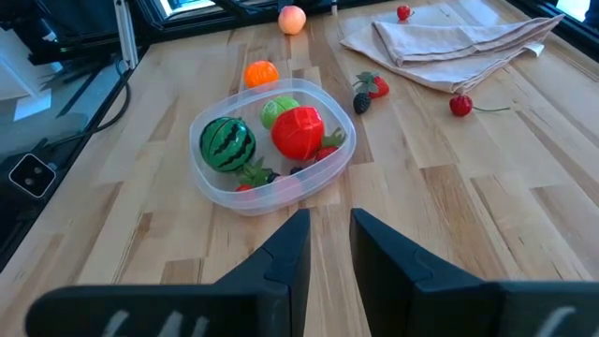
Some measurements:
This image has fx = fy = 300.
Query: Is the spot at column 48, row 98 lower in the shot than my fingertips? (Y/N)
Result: N
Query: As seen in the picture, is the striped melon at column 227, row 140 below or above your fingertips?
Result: above
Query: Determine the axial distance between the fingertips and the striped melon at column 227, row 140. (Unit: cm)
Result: 19.9 cm
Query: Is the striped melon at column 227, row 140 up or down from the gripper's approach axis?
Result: down
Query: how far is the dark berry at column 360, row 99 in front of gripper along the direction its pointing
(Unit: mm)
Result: 296 mm
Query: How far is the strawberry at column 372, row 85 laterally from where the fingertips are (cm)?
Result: right 7.5 cm
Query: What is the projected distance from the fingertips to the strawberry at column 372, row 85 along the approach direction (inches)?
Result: 12.3 in
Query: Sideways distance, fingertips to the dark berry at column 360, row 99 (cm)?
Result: right 5.8 cm
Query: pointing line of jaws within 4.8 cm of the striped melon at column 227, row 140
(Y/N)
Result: N
